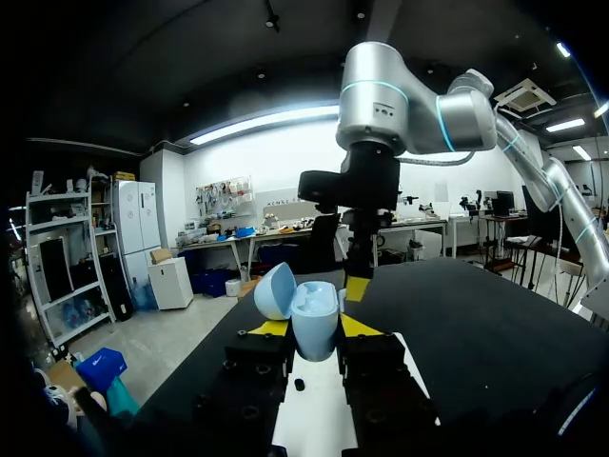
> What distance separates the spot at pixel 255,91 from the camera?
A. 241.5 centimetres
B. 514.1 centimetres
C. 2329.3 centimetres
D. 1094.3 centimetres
A
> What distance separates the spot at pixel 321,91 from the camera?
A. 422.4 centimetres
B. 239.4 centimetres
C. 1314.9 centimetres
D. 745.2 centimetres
B
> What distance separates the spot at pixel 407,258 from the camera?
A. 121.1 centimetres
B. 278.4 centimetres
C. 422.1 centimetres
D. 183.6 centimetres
B
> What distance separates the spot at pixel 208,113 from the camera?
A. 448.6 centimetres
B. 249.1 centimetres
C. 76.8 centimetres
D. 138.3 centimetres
B
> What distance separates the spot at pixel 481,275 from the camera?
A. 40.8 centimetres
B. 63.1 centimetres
A
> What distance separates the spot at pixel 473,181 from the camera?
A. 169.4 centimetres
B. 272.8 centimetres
B
